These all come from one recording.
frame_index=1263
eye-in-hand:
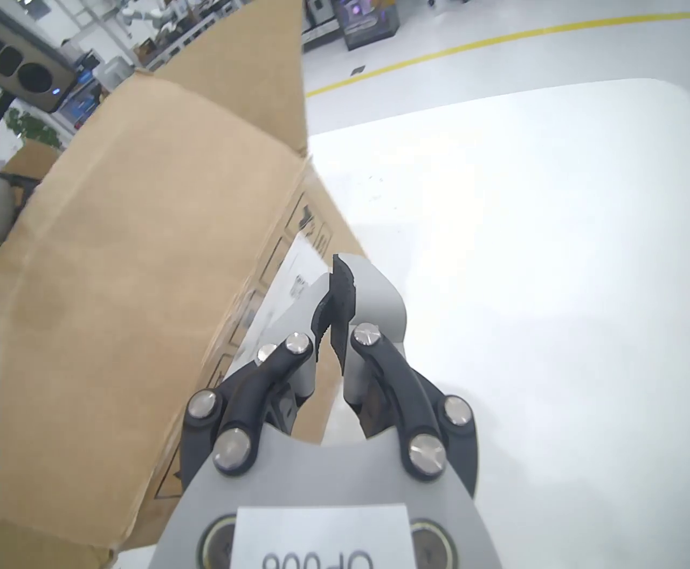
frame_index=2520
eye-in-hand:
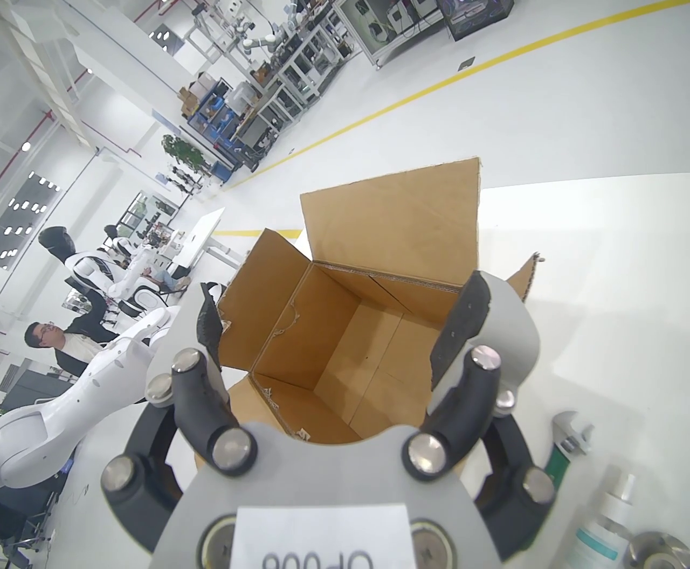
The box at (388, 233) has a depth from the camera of 12.3 in.
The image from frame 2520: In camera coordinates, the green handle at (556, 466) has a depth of 9.5 in.
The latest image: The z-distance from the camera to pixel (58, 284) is 207.7 in.
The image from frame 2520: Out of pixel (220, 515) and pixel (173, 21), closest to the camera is pixel (220, 515).
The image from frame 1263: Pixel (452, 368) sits 8.8 in from the camera.
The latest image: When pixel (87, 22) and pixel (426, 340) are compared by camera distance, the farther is pixel (87, 22).
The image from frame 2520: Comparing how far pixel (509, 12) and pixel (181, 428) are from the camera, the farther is pixel (509, 12).
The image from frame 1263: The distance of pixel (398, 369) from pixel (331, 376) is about 6.7 in.
